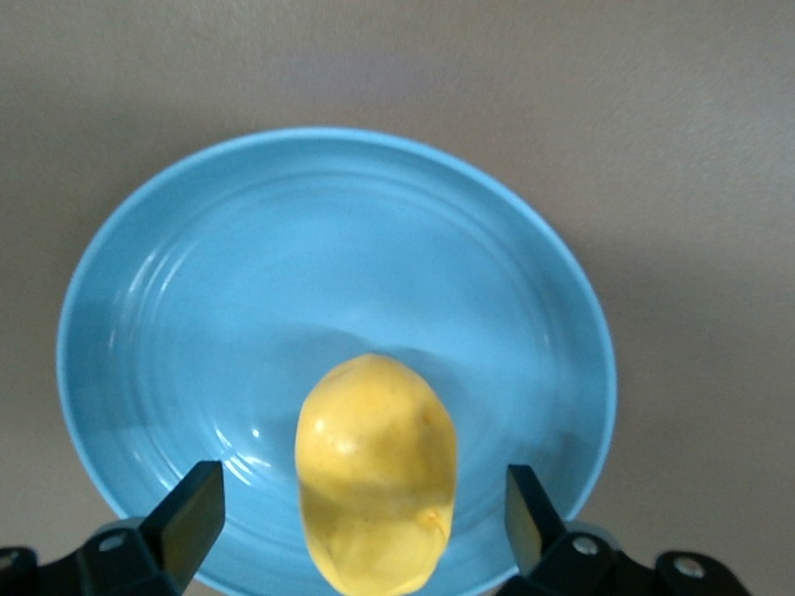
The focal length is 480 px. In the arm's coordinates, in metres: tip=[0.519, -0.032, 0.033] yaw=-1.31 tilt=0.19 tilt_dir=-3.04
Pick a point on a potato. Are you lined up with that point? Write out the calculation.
Potato: pixel (374, 486)
Where the gripper would land: (369, 474)
Error right in the picture ~ 0.004 m
Error up in the picture ~ 0.012 m, after correcting for the viewing angle (in raw pixels, the point is below the landing spot)
Picture right, in the arm's axes = (cos(yaw), sin(yaw)) = (cos(-1.31), sin(-1.31)) = (0.258, -0.966)
Picture up, in the arm's axes = (-sin(yaw), cos(yaw)) = (0.966, 0.258)
Move = error right * picture right + error up * picture up = 0.004 * (0.258, -0.966) + 0.012 * (0.966, 0.258) = (0.013, -0.001) m
Goal = tip + move = (0.519, -0.032) + (0.013, -0.001) = (0.532, -0.033) m
Distance to move = sqrt(0.013**2 + (-0.001)**2) = 0.013 m
Lined up (within 0.02 m)? 0.013 < 0.02, so yes
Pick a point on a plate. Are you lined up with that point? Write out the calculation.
Plate: pixel (337, 275)
Where the gripper would land: (369, 474)
Error right in the picture ~ -0.011 m
Error up in the picture ~ 0.063 m
Picture right, in the arm's axes = (cos(yaw), sin(yaw)) = (cos(-1.31), sin(-1.31)) = (0.258, -0.966)
Picture up, in the arm's axes = (-sin(yaw), cos(yaw)) = (0.966, 0.258)
Move = error right * picture right + error up * picture up = -0.011 * (0.258, -0.966) + 0.063 * (0.966, 0.258) = (0.058, 0.027) m
Goal = tip + move = (0.519, -0.032) + (0.058, 0.027) = (0.577, -0.005) m
Distance to move = sqrt(0.058**2 + 0.027**2) = 0.064 m
Lined up (within 0.02 m)? 0.064 >= 0.02, so no
